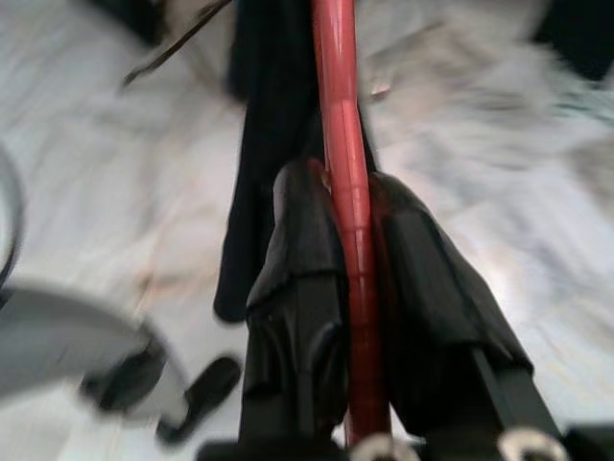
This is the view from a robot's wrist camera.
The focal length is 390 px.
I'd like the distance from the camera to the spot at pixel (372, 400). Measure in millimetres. Around 71 millimetres.
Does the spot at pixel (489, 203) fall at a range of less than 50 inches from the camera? Yes.
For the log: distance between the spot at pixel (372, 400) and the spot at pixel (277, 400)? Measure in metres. Around 0.017 metres.
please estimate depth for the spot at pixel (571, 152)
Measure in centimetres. Around 96.5 centimetres.
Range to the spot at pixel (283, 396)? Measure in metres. Around 0.071 metres.
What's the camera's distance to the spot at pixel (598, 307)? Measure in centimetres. Around 78.7 centimetres.
